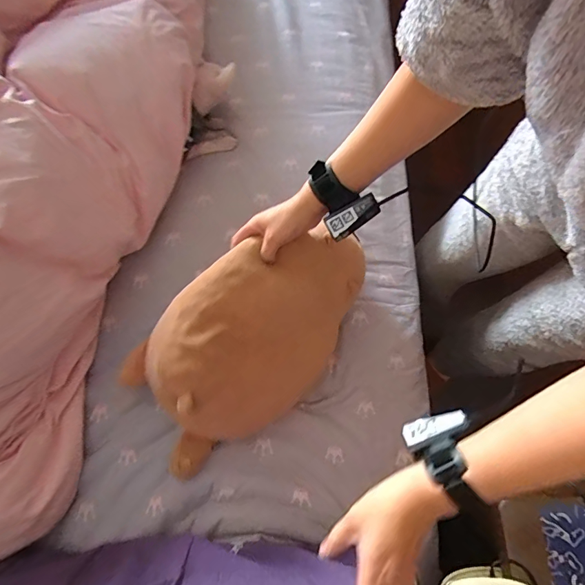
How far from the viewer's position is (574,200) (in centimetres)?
28.7

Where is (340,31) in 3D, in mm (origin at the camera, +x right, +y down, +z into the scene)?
(102, -570, 874)

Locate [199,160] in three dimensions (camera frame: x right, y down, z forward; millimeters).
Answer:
(-193, -271, 812)

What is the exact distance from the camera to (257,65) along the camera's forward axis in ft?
2.757

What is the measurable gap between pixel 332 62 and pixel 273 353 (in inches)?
25.57

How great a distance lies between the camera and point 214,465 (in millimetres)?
648

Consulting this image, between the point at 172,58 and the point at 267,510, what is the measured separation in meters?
0.764

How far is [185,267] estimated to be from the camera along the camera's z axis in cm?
78.2

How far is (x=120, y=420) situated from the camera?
67.5 cm

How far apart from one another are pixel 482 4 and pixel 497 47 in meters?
0.039

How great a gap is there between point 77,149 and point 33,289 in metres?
0.224

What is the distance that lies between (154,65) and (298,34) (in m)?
0.372

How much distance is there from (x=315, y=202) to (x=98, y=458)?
0.548 m

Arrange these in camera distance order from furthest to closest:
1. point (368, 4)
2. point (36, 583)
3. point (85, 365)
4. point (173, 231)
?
point (368, 4), point (173, 231), point (85, 365), point (36, 583)

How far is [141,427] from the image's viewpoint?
0.673m

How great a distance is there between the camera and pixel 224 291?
541 mm

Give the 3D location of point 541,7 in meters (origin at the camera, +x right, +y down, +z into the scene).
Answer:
(0.169, -0.194, 0.280)

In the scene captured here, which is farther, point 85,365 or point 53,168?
point 85,365

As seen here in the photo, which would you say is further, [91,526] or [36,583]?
[91,526]

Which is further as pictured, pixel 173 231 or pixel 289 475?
pixel 173 231

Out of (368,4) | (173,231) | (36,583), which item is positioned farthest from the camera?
(368,4)

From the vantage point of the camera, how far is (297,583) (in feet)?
1.758

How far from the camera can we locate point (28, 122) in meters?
0.549
